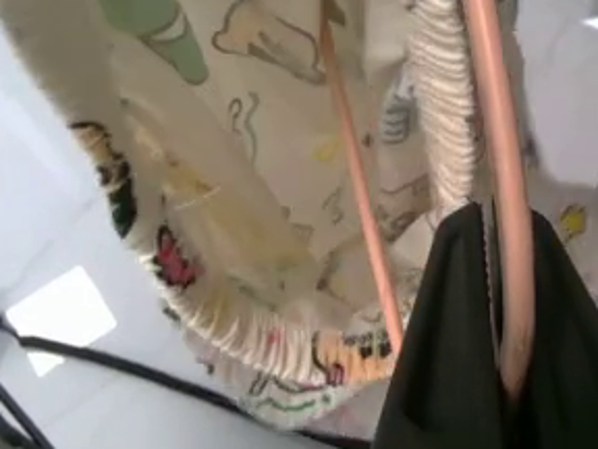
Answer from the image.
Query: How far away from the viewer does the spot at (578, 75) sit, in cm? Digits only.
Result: 138.2
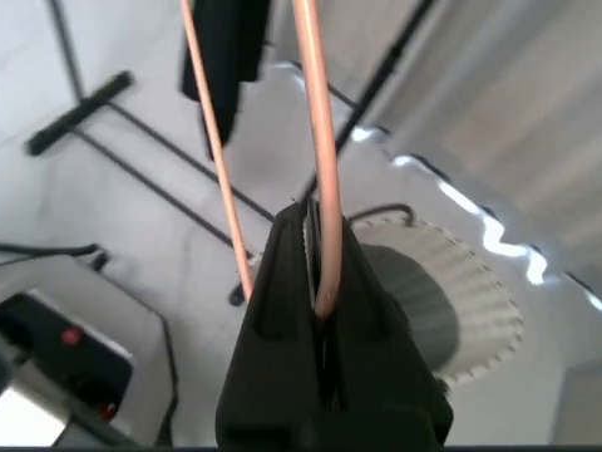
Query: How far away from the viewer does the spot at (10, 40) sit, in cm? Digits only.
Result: 122.7
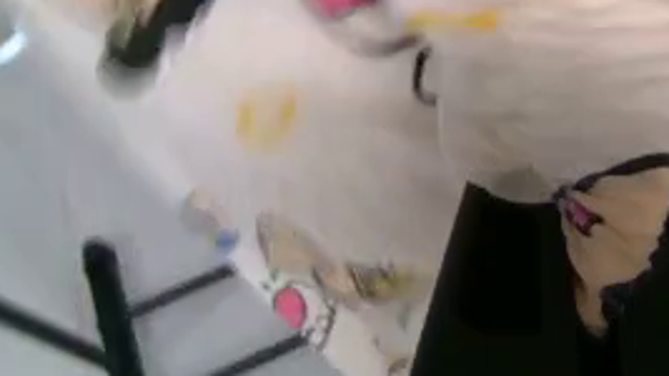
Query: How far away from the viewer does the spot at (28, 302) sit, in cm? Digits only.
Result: 133.3
